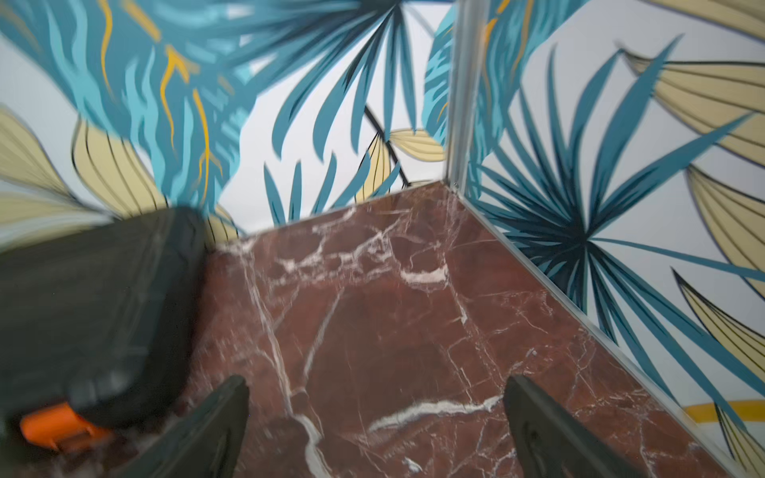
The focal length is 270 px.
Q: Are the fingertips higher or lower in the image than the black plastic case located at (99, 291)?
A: lower
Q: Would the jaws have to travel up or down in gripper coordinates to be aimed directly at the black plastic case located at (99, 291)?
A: down
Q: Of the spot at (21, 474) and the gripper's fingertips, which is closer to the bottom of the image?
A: the spot at (21, 474)
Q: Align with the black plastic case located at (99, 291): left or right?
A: left
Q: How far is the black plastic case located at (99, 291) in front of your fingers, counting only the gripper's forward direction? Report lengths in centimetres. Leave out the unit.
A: 17.1
